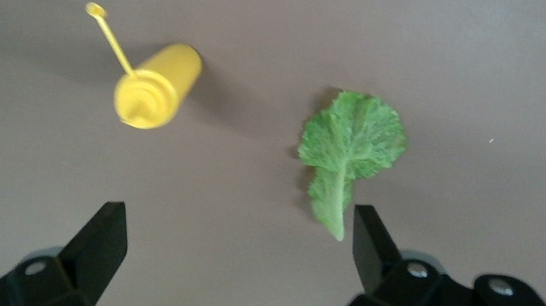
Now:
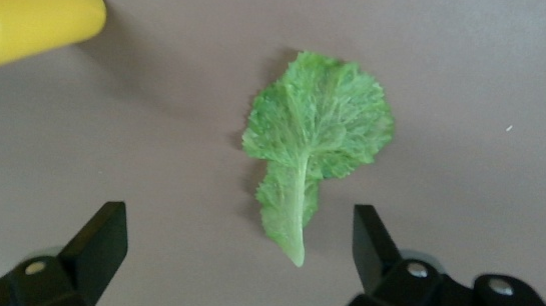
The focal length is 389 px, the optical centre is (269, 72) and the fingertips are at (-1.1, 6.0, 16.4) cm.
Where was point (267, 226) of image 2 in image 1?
[316, 213]
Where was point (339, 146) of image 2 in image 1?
[367, 156]
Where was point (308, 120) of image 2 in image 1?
[345, 138]
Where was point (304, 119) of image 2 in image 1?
[342, 138]
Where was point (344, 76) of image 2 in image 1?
[370, 107]
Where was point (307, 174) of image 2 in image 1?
[344, 176]
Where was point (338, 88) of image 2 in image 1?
[366, 115]
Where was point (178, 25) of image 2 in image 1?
[253, 73]
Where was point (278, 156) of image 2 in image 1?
[323, 164]
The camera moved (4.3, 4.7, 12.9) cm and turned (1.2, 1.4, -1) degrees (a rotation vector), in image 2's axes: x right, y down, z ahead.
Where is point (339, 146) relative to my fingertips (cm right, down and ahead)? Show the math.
Same point in image 1: (367, 156)
Lens distortion: small
Without the rotation = (367, 156) rotated by (-1.2, -1.4, 1) degrees = (356, 166)
Parallax in y = 166 - 146 = 20 px
Pixels from centre = 166 - 72 = 94 px
Depth = (focal length * move down - pixels from centre * move ahead) / parallax = (389 * 4.7 - 94 * 12.9) / 20 = (1828.3 - 1212.6) / 20 = 615.7 / 20 = 30.8 cm
Right of the camera = (x - centre x) * depth / focal length = (339 - 269) * 30.8 / 389 = 5.5 cm
Down from the camera = (y - centre y) * depth / focal length = (146 - 72) * 30.8 / 389 = 5.9 cm
From the fingertips = (right, down, depth) - fingertips = (5.5, 5.9, 30.8) - (-1.1, 6.0, 16.4) = (6.6, -0.1, 14.4) cm
Between the fingers? no
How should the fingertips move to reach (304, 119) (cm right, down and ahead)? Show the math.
Same point in image 1: (342, 138)
Lens distortion: small
Without the rotation = (342, 138) rotated by (-1.2, -1.4, 1) degrees = (331, 147)
Parallax in y = 147 - 119 = 28 px
Pixels from centre = 147 - 72 = 75 px
Depth = (focal length * move down - pixels from centre * move ahead) / parallax = (389 * 4.7 - 75 * 12.9) / 28 = (1828.3 - 967.5) / 28 = 860.8 / 28 = 30.7 cm
Right of the camera = (x - centre x) * depth / focal length = (304 - 269) * 30.7 / 389 = 2.8 cm
Down from the camera = (y - centre y) * depth / focal length = (119 - 72) * 30.7 / 389 = 3.7 cm
From the fingertips = (right, down, depth) - fingertips = (2.8, 3.7, 30.7) - (-1.1, 6.0, 16.4) = (3.9, -2.3, 14.3) cm
Between the fingers? no
